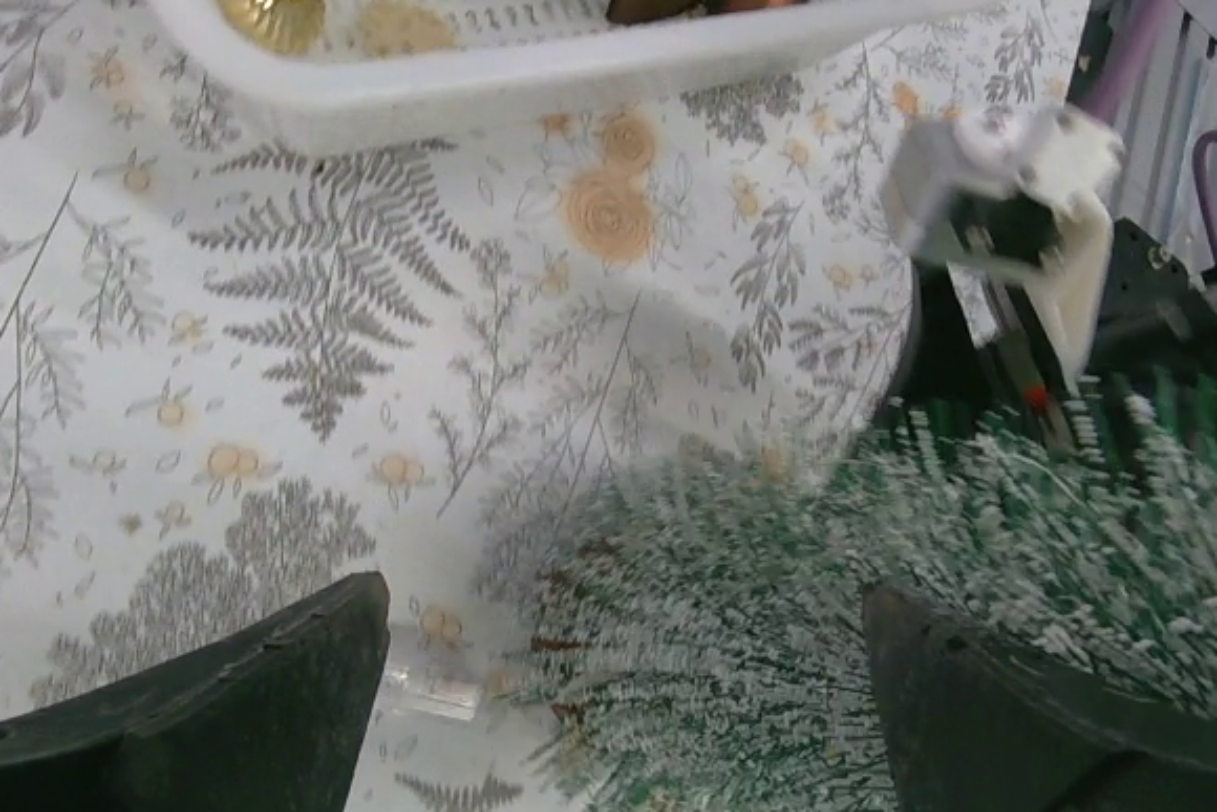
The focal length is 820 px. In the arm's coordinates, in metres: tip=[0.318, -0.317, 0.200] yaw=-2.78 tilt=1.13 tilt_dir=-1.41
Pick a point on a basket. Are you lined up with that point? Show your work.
Basket: at (540, 53)
Going straight down, the gripper lands at: (437, 636)
Error right in the image ≈ 0.000 m
Error up in the image ≈ 0.174 m
Image right, in the arm's axes = (cos(yaw), sin(yaw)) = (cos(-2.78), sin(-2.78)) = (-0.935, -0.354)
Image up, in the arm's axes = (-sin(yaw), cos(yaw)) = (0.354, -0.935)
Move = error right * image right + error up * image up = 0.000 * (-0.935, -0.354) + 0.174 * (0.354, -0.935) = (0.062, -0.163) m
Goal = tip + move = (0.318, -0.317) + (0.062, -0.163) = (0.380, -0.480) m
Distance to move = sqrt(0.062^2 + (-0.163)^2) = 0.174 m
Lined up (within 0.02 m)? 0.174 >= 0.02, so no
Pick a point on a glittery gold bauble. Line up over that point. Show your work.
Glittery gold bauble: at (280, 11)
Going straight down, the gripper lands at: (437, 636)
Error right in the image ≈ -0.080 m
Error up in the image ≈ 0.224 m
Image right, in the arm's axes = (cos(yaw), sin(yaw)) = (cos(-2.78), sin(-2.78)) = (-0.935, -0.354)
Image up, in the arm's axes = (-sin(yaw), cos(yaw)) = (0.354, -0.935)
Move = error right * image right + error up * image up = -0.080 * (-0.935, -0.354) + 0.224 * (0.354, -0.935) = (0.154, -0.181) m
Goal = tip + move = (0.318, -0.317) + (0.154, -0.181) = (0.472, -0.498) m
Distance to move = sqrt(0.154^2 + (-0.181)^2) = 0.238 m
Lined up before moving (within 0.02 m)? 0.238 >= 0.02, so no
